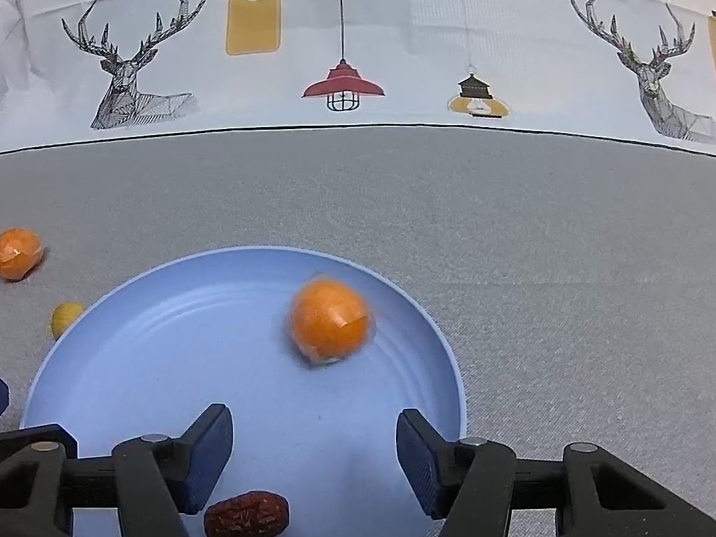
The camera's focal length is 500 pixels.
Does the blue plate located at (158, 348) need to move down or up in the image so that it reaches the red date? down
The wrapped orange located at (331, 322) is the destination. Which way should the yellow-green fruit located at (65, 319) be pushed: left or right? right
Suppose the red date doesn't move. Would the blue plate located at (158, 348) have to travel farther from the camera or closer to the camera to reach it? closer
